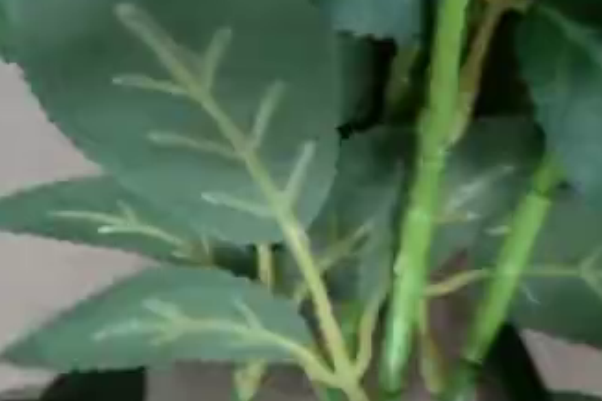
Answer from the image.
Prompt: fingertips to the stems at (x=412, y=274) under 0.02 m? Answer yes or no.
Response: No

